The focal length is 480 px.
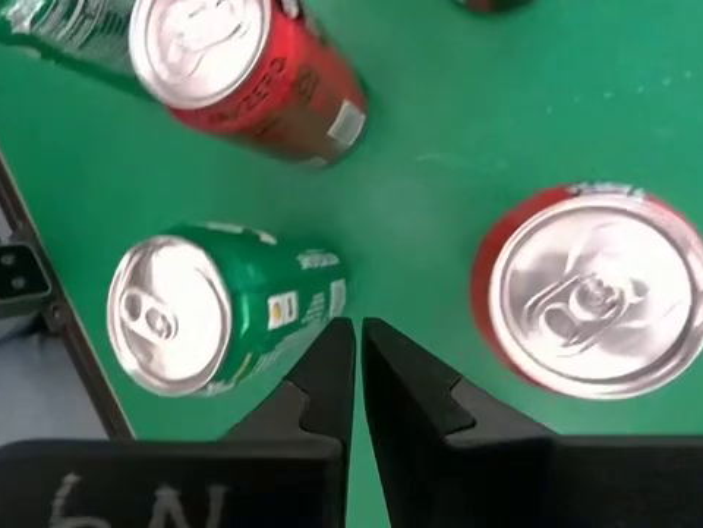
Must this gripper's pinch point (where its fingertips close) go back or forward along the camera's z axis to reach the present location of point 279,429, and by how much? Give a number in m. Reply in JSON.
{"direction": "back", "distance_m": 0.051}

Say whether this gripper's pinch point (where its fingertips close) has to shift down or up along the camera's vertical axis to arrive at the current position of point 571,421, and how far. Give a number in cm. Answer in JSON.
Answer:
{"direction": "down", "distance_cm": 6.2}

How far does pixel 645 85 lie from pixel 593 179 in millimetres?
48

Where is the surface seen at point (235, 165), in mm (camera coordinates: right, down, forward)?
(-72, -61, 290)

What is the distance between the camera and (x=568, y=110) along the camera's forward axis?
0.24 metres

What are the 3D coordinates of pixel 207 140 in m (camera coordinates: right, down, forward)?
(-0.091, -0.078, 0.295)

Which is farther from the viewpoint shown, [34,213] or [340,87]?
[34,213]

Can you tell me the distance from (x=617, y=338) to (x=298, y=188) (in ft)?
0.63

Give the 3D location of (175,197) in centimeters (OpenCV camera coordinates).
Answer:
(-11.5, -4.3, 30.3)

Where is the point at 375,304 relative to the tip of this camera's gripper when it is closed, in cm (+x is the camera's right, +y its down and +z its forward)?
(1.0, 0.5, 16.2)

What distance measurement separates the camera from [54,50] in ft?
0.70

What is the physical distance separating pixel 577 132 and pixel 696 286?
5.40 inches

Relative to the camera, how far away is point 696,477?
3.7 centimetres

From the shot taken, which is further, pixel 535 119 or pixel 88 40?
pixel 535 119

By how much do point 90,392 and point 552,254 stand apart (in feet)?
1.07

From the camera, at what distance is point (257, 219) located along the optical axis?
289mm

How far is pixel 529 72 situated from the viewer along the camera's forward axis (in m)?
0.24

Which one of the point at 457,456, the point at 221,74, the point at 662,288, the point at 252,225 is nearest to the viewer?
the point at 457,456

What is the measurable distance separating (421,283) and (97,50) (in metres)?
0.20

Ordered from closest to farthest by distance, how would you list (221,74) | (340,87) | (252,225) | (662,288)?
(662,288), (221,74), (340,87), (252,225)

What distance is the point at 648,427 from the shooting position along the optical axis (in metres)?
0.24

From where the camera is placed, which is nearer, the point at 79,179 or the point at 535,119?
the point at 535,119

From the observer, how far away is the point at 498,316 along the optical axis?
5.45 inches

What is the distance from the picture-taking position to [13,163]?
1.109 feet

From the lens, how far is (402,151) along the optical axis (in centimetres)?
26.4

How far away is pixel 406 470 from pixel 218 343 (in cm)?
10.3

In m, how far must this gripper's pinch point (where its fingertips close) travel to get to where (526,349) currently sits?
0.05
